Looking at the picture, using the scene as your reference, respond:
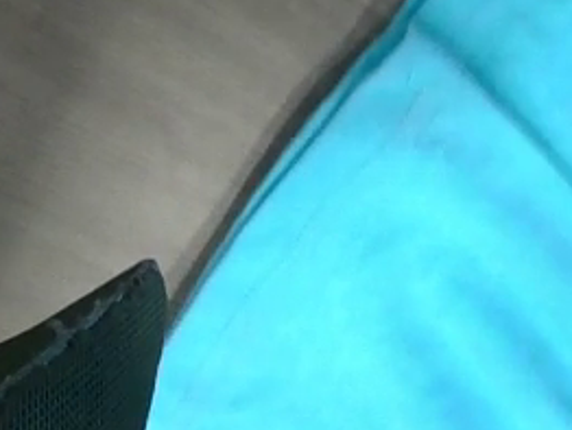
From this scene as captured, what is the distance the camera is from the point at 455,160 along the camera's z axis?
21.8 cm

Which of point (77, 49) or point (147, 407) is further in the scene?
point (77, 49)

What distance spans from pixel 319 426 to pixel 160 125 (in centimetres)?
10.5

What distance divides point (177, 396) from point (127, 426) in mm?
117

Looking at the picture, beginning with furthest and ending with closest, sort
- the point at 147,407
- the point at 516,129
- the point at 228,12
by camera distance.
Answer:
1. the point at 516,129
2. the point at 228,12
3. the point at 147,407

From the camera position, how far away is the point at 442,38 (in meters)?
0.20

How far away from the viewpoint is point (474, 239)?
0.757ft

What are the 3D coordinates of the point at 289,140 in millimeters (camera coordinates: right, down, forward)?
(1, -18, 212)

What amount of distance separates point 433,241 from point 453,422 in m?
0.07

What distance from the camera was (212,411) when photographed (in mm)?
250

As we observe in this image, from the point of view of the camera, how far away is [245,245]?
225mm

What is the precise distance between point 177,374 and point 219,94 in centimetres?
8.2

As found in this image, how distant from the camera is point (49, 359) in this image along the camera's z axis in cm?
10.5

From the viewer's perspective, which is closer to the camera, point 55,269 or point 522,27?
point 522,27

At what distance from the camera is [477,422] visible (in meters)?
0.26

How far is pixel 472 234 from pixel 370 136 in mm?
42

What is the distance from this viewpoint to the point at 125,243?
22.1cm

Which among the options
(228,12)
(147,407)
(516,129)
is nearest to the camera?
(147,407)

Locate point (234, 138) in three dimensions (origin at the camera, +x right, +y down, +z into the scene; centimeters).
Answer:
(-1.2, -1.9, 21.0)

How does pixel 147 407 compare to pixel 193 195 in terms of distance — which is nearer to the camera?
pixel 147 407

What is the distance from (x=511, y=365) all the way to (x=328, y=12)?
4.85 inches

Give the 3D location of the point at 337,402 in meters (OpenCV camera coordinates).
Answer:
(0.016, 0.055, 0.254)

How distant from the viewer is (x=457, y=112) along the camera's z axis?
21.2 centimetres
